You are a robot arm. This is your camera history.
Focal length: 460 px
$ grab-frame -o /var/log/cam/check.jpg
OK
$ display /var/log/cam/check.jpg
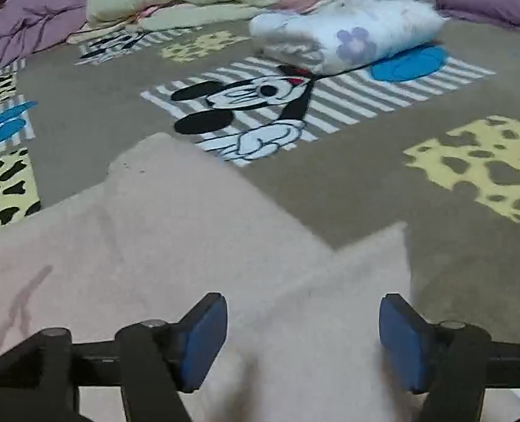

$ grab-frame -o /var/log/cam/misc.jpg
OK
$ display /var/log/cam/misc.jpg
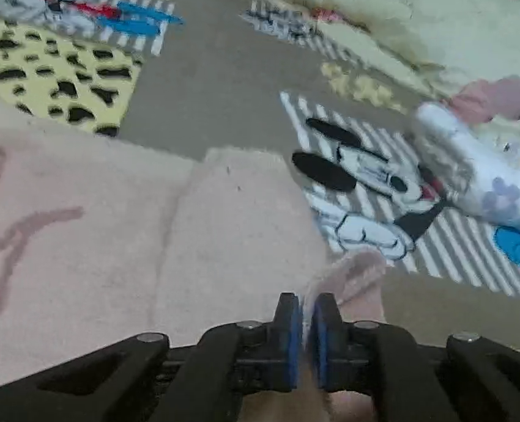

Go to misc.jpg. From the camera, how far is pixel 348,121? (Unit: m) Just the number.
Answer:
0.566
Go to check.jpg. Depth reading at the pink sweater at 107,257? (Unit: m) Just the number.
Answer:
0.315
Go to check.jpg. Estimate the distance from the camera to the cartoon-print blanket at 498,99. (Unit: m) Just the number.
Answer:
0.431
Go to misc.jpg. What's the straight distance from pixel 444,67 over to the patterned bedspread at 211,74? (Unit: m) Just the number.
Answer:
0.474
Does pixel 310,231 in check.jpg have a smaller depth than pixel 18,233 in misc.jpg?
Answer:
No
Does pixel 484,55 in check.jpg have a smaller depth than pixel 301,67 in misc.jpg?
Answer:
Yes
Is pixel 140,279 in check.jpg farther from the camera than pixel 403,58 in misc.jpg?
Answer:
No
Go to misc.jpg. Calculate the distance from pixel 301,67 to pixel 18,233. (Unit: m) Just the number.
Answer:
0.545
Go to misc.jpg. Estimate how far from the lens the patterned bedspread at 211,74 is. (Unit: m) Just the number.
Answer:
0.535
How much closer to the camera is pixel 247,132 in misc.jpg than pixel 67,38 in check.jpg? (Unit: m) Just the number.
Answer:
0.653
